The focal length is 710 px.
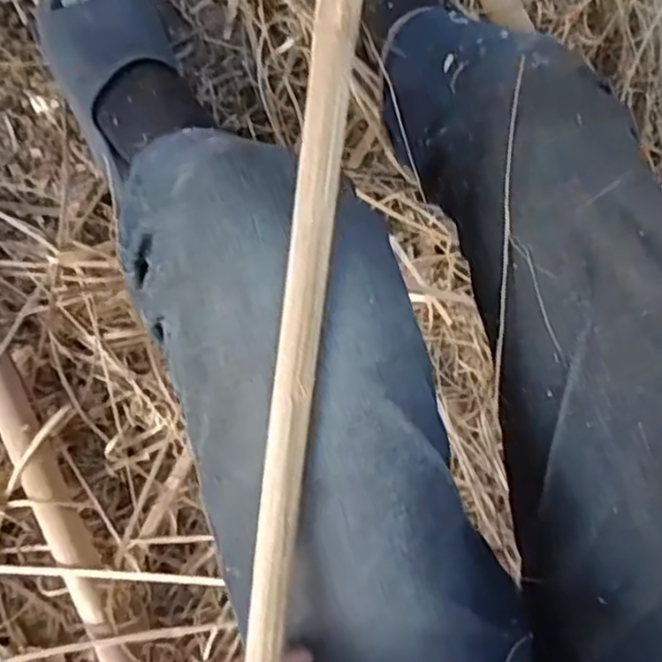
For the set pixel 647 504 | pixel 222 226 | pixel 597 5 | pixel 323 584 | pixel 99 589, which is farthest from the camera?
pixel 597 5

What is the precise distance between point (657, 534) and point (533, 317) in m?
0.137

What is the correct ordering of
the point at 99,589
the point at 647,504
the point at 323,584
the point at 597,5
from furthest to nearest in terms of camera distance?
the point at 597,5 > the point at 99,589 > the point at 647,504 > the point at 323,584

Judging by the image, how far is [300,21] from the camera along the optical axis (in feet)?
2.602

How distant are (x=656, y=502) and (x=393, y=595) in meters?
0.148

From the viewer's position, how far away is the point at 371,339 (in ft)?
0.943

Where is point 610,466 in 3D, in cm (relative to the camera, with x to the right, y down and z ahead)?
(14.6, 7.1, 35.7)

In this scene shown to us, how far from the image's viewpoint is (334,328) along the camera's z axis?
0.918ft

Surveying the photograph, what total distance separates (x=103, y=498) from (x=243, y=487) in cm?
53.3

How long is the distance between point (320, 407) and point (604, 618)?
24.8 centimetres

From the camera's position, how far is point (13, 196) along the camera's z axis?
800mm

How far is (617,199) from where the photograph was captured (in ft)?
1.055

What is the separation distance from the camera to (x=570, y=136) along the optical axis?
320 millimetres

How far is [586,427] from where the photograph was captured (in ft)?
1.162

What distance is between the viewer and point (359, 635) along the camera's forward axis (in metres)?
0.316

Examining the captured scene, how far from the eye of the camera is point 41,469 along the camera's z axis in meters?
0.731

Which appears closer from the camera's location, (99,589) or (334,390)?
(334,390)

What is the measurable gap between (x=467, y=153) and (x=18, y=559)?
0.637m

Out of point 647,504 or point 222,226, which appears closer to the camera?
point 222,226

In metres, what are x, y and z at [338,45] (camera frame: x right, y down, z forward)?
(0.003, -0.105, 0.260)

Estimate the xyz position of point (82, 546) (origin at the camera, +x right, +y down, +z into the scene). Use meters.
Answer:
(-0.244, 0.214, 0.727)

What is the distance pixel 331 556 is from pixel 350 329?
0.099 meters

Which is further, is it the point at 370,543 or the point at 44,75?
the point at 44,75
